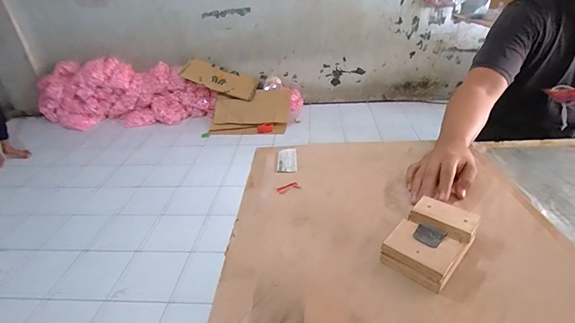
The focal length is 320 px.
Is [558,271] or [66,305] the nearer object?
[558,271]

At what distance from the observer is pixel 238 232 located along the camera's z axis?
49.1 cm

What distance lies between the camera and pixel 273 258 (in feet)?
1.424

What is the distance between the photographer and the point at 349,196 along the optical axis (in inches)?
21.63

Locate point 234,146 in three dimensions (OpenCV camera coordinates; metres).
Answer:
(-0.447, -0.123, 2.690)

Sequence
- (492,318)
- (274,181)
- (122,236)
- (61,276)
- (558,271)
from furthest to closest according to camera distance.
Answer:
(122,236), (61,276), (274,181), (558,271), (492,318)

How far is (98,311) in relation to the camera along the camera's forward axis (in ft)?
4.882

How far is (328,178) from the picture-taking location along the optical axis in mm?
601

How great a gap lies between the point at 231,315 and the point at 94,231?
2050 mm

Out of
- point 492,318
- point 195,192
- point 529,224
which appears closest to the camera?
point 492,318

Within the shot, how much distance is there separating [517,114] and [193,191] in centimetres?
188.3

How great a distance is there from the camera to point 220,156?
2.557m

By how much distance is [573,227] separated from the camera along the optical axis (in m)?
0.458

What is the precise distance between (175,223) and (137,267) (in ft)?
1.164

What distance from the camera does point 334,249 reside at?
0.441 metres

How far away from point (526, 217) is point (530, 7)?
0.686m

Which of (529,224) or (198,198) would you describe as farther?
(198,198)

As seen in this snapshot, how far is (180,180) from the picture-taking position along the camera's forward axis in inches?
92.61

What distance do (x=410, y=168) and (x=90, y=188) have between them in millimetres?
2597

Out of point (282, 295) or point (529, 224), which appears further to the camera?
point (529, 224)

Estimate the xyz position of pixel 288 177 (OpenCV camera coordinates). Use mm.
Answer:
(2, 31, 618)

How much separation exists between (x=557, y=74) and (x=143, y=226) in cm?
210.4

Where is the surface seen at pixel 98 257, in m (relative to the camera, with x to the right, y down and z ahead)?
(-1.076, 0.545, 1.819)
